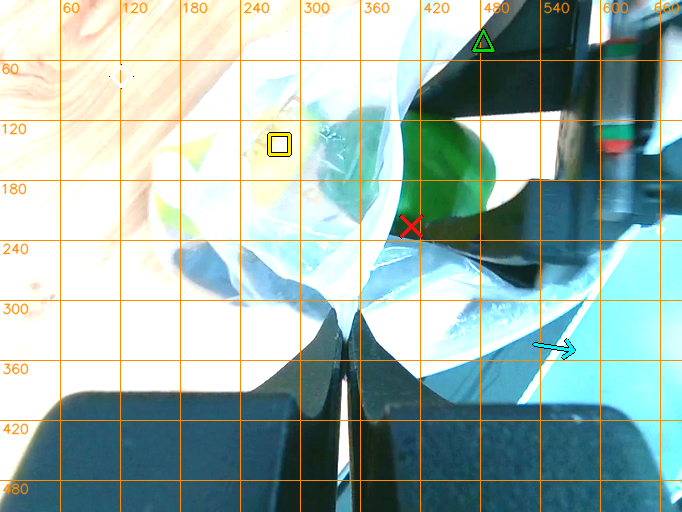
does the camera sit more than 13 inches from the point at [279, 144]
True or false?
false
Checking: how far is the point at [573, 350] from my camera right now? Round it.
18 inches
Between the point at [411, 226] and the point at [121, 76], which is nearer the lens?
the point at [411, 226]
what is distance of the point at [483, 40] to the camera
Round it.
7 inches
